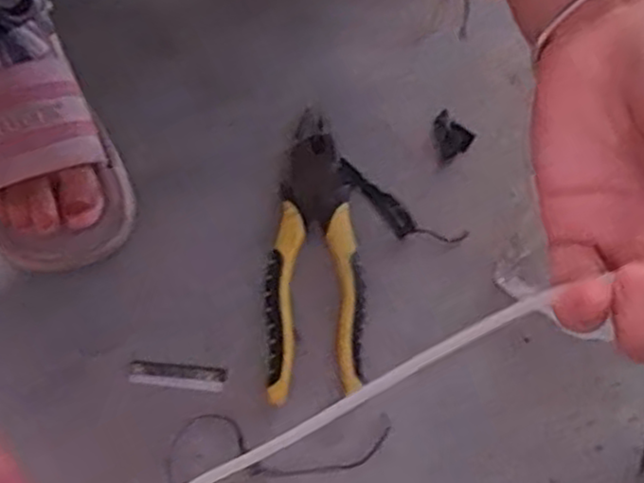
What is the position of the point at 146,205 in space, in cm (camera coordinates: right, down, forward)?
(-11.5, -2.4, 47.7)

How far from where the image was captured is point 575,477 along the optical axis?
1.450 ft

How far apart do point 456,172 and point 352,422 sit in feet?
0.591

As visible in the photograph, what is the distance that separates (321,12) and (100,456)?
0.348 m

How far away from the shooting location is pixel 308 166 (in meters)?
0.465

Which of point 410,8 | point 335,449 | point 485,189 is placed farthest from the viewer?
point 410,8

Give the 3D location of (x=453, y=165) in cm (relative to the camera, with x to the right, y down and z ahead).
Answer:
(8.9, -5.2, 49.5)

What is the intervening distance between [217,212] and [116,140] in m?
0.084

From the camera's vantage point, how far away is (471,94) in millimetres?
511

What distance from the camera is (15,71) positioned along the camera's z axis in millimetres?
439

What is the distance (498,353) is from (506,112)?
0.547 ft

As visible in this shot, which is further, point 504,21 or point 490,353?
point 504,21

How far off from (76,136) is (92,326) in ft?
0.386

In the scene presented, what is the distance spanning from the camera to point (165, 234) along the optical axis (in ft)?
1.551

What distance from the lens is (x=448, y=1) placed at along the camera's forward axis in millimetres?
539

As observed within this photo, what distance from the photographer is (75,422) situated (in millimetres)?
435

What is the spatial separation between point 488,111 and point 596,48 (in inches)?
10.56

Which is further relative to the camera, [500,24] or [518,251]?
[500,24]

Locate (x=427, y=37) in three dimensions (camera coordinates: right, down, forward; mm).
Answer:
(78, -151, 536)

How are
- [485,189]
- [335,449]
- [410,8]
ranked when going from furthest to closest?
[410,8], [485,189], [335,449]

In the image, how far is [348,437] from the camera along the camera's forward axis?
438mm

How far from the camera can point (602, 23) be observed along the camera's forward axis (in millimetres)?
238

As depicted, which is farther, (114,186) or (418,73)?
(418,73)
